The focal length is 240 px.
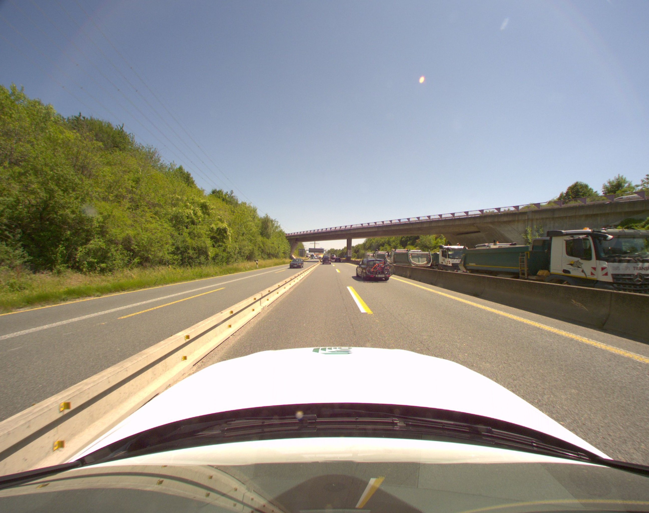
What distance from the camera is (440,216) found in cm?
4657

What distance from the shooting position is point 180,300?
880cm

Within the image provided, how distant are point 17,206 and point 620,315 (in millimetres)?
21032

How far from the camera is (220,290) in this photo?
37.2 feet

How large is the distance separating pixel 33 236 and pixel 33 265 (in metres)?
1.38

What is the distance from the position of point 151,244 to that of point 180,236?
303 centimetres

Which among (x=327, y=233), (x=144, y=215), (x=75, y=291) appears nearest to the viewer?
(x=75, y=291)

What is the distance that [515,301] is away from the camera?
24.4ft

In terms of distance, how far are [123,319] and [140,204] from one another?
17.2 meters

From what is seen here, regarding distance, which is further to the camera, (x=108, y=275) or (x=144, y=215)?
(x=144, y=215)

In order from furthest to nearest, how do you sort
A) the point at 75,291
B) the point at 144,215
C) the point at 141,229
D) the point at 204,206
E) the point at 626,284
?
the point at 204,206, the point at 144,215, the point at 141,229, the point at 75,291, the point at 626,284

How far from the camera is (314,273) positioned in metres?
23.2

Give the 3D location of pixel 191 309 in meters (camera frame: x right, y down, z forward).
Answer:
(-4.07, 1.60, 7.18)

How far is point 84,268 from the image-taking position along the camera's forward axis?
13.2 meters

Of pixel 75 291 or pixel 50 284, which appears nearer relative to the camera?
pixel 75 291

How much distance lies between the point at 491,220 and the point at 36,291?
4885 cm

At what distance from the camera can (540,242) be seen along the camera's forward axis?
10995 mm

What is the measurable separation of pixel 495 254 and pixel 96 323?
16796 millimetres

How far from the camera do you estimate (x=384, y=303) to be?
7.75 meters

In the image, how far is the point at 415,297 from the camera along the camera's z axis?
8997 millimetres

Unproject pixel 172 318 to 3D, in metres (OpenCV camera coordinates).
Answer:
(-3.96, 1.58, 6.14)

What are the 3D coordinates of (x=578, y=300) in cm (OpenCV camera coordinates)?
(583, 105, 568)

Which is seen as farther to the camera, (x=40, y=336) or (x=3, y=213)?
(x=3, y=213)
